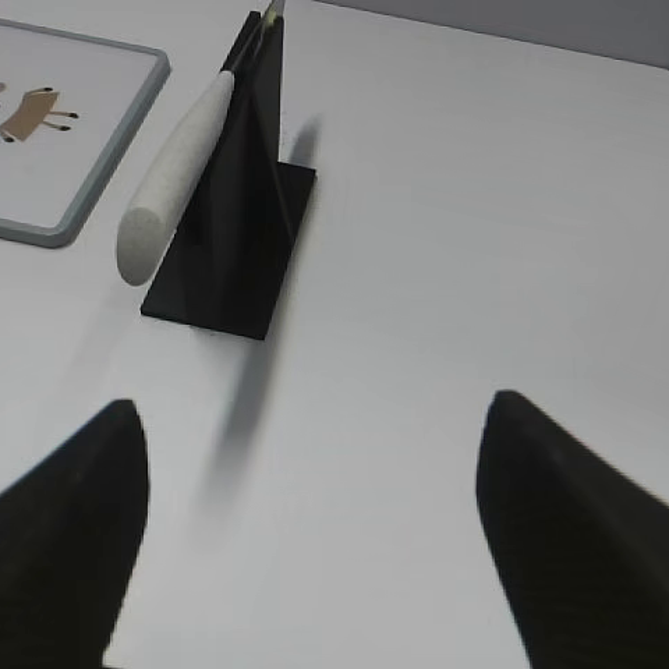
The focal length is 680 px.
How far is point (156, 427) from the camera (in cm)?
37.3
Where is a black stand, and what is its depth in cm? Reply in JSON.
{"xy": [220, 275], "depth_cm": 38.6}
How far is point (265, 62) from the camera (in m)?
0.391
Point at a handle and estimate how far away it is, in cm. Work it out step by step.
Pixel: (149, 222)
Endpoints: (152, 164), (196, 185)
Size in the image = sqrt((196 - 152)^2 + (185 - 164)^2) = 49 px
Physical size ≈ 2.1 cm
Distance = focal length * physical size / size in the image = 680 * 2.1 / 49 = 29.1 cm
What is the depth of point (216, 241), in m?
0.362
